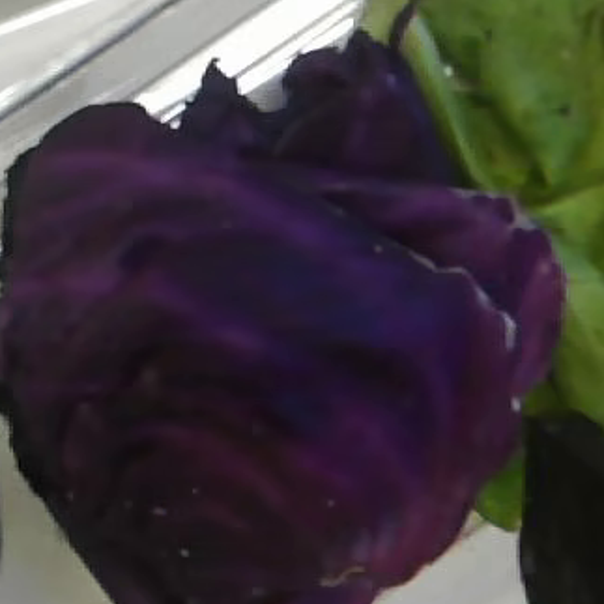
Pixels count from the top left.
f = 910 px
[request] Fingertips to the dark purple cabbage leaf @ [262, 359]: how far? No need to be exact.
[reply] 0.03 m
